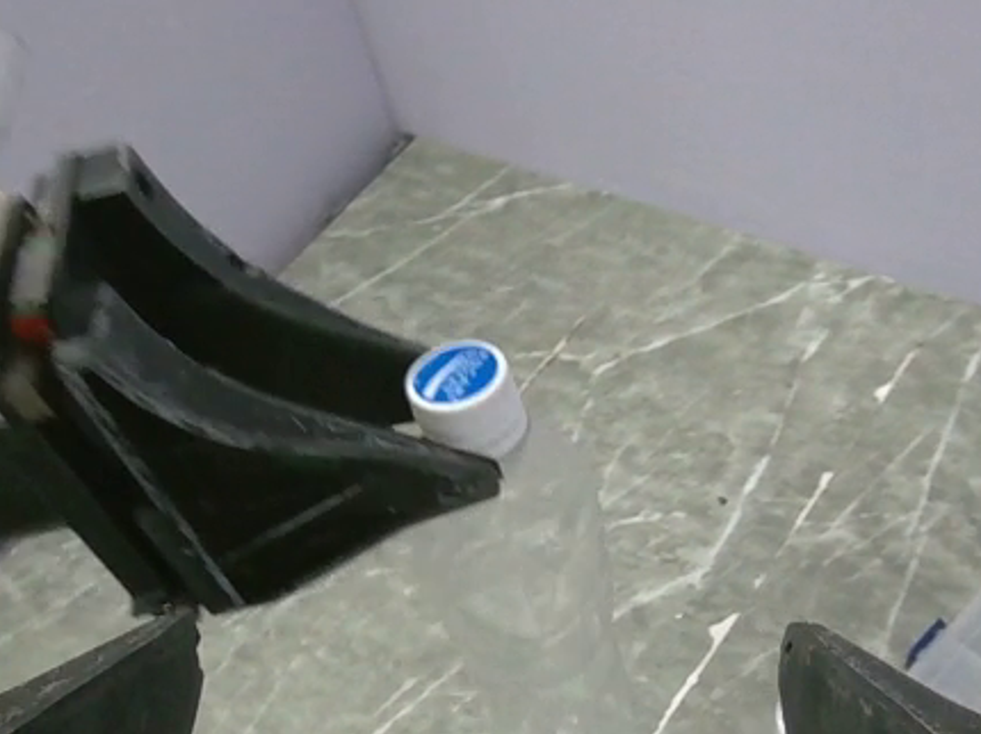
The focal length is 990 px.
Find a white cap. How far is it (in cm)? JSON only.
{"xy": [459, 388], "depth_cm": 27.3}
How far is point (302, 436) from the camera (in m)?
0.25
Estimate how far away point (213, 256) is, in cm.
26.3
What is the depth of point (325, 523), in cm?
26.9
